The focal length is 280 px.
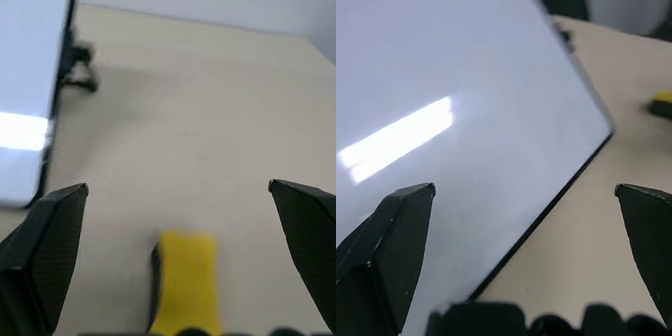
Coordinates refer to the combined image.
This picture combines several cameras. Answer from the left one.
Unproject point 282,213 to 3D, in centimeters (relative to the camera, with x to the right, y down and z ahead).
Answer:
(4.0, 1.6, 9.9)

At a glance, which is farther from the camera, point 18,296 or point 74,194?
point 74,194

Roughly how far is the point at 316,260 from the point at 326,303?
11mm

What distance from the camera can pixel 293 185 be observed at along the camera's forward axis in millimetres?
93

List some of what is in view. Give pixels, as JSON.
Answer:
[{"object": "yellow eraser", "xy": [185, 280]}]

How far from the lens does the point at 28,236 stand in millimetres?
62

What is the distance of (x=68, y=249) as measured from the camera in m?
0.081

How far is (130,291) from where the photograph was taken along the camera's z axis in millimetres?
154

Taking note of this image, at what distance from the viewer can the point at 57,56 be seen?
8.10 inches

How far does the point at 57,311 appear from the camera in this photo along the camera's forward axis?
7.2 centimetres

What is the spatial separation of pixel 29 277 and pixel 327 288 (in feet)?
0.242

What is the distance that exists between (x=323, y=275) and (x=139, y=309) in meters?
0.105

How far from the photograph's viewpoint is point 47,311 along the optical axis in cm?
6.5

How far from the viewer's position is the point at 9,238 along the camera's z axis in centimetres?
6.2

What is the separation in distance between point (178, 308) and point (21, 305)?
10.4cm

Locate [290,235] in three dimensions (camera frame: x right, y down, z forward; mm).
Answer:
(40, 22, 93)

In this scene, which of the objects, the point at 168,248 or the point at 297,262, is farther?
the point at 168,248
